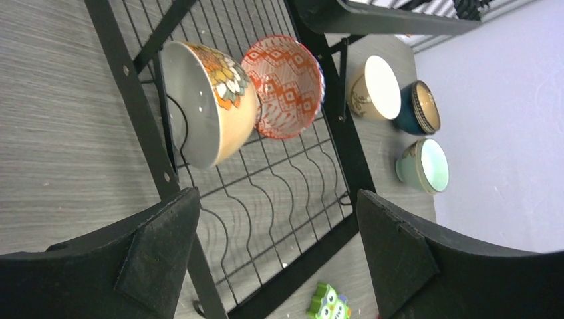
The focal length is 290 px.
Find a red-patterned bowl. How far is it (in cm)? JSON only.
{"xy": [279, 64], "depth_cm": 36.4}
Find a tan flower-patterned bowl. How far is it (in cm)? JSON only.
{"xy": [208, 84], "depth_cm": 21.4}
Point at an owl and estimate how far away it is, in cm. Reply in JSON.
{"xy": [328, 307], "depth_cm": 39.7}
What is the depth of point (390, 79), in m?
0.537
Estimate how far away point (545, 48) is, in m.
0.609
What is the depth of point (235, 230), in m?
0.325
